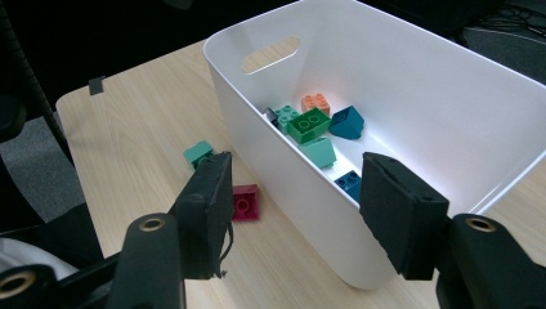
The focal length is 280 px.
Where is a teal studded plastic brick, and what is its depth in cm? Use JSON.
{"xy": [317, 149], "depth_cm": 32.3}
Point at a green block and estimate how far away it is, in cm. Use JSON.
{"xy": [196, 153], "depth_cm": 33.2}
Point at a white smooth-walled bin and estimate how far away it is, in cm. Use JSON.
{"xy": [452, 110], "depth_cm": 26.6}
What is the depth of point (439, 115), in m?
0.281
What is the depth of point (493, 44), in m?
1.578
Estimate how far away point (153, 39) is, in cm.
100.0
